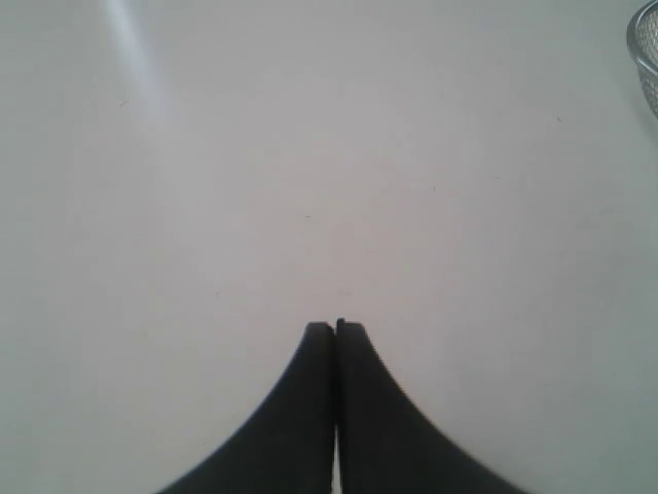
[INFO] depth reading for the spot at pixel column 601, row 298: 25.7 cm
[INFO] depth reading for the spot at pixel column 574, row 460: 20.3 cm
[INFO] the spot at pixel column 235, row 96–the spot at pixel column 363, row 115 distance: 11.7 cm
[INFO] depth diff the spot at pixel column 578, row 30 - the spot at pixel column 363, row 115: 7.0 cm
[INFO] depth at the spot at pixel column 235, row 96: 43.7 cm
[INFO] the spot at pixel column 70, row 98 vs the spot at pixel column 215, row 202 depth delta: 11.9 cm
